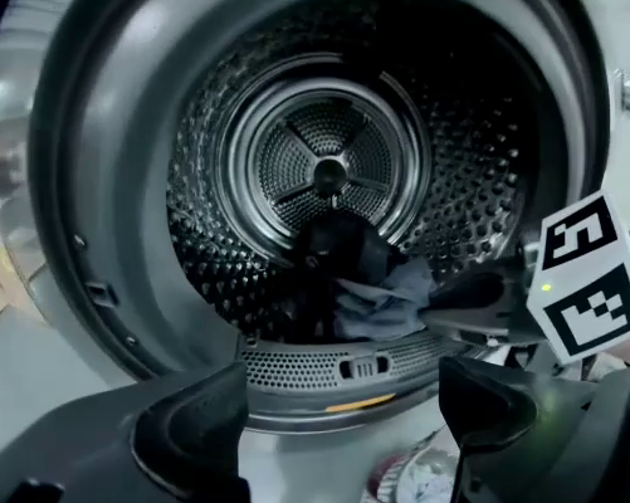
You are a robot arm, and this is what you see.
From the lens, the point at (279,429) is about 178 millimetres away.
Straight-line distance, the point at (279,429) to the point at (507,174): 552 millimetres.
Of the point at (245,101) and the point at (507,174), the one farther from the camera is the point at (245,101).
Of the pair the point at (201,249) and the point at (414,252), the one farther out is the point at (414,252).
